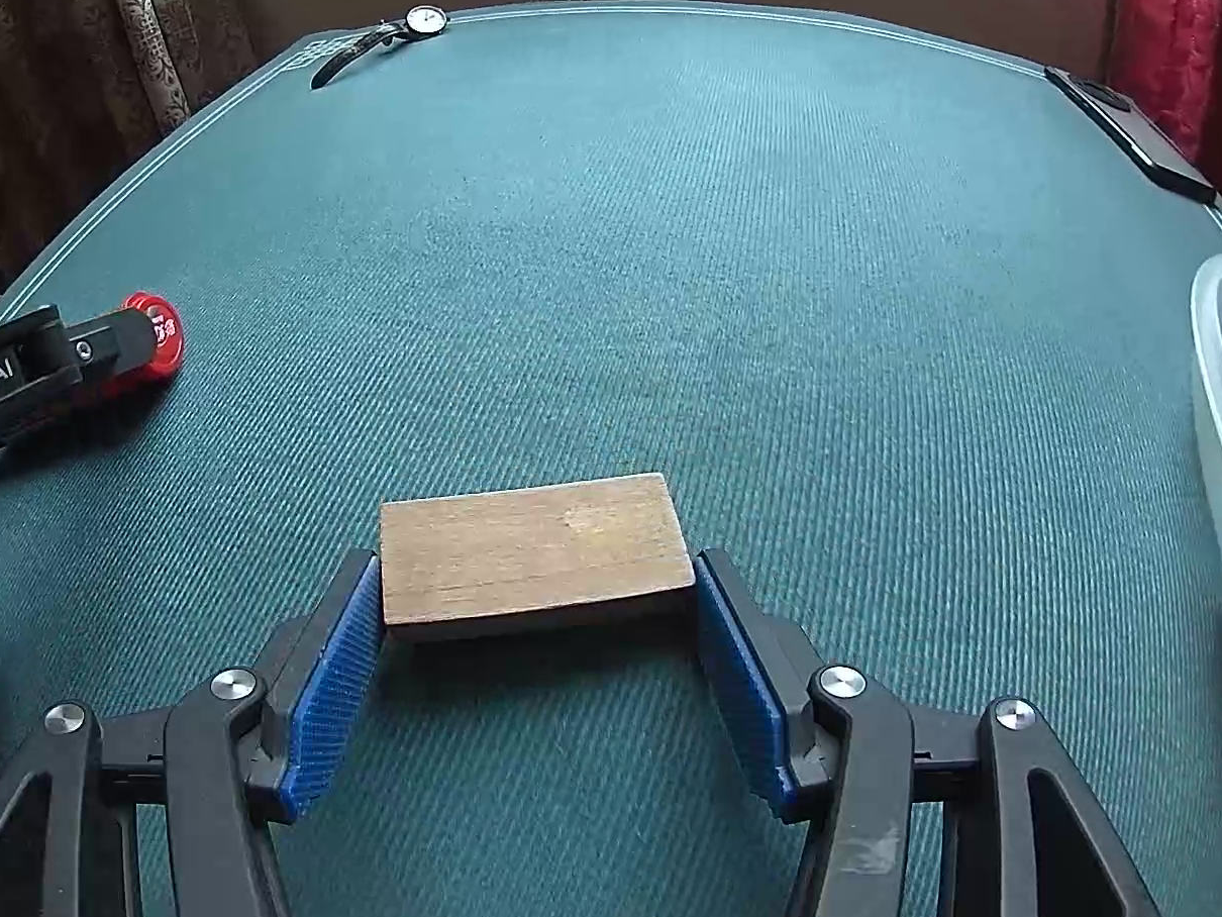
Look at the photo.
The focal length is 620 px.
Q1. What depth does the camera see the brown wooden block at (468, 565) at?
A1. 11.3 centimeters

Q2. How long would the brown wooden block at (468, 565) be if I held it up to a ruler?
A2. 5.8 centimeters

